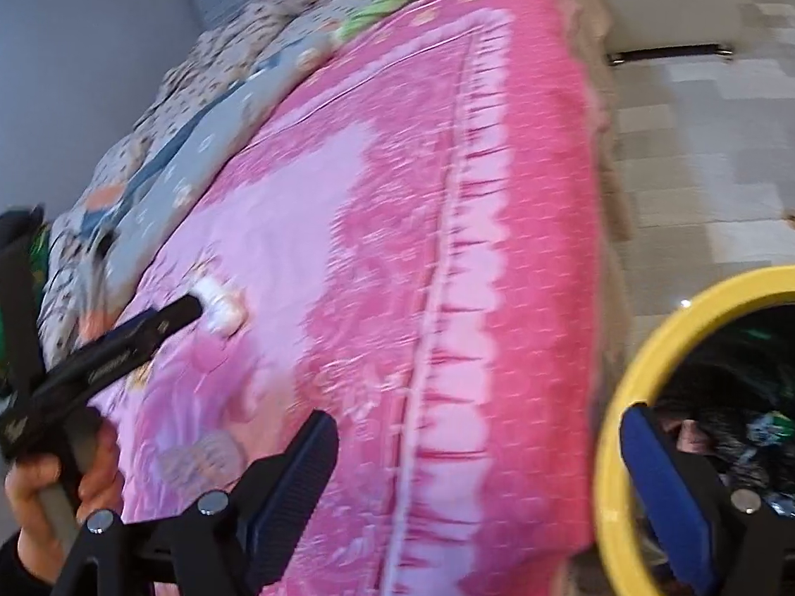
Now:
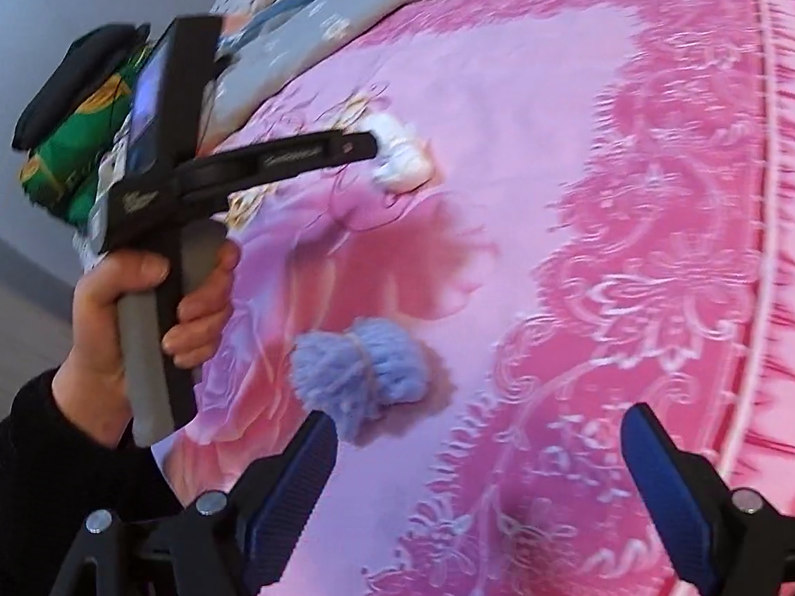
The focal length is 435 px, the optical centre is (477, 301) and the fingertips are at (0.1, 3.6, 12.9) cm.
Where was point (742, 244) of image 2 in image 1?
[409, 311]
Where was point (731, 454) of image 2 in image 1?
[408, 467]
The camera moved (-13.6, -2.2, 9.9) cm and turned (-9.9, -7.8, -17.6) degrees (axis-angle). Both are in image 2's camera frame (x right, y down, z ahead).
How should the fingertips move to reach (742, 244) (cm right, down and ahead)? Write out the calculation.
Same point in image 1: (409, 311)
Lens distortion: too large to triangulate
Estimated depth ≈ 19.4 cm
Right of the camera ≈ 13.8 cm
Down from the camera ≈ -3.0 cm
Offset = (right, down, depth) - fingertips = (13.8, -3.0, 19.4) - (0.1, 3.6, 12.9) = (13.7, -6.6, 6.5) cm
Between the fingers? no
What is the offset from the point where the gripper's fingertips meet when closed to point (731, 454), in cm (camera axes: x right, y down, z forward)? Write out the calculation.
Same point in image 1: (408, 467)
Lens distortion: too large to triangulate
Estimated depth ≈ 15.4 cm
Right of the camera ≈ 10.9 cm
Down from the camera ≈ 6.5 cm
Offset = (right, down, depth) - fingertips = (10.9, 6.5, 15.4) - (0.1, 3.6, 12.9) = (10.8, 2.9, 2.5) cm
Between the fingers? no
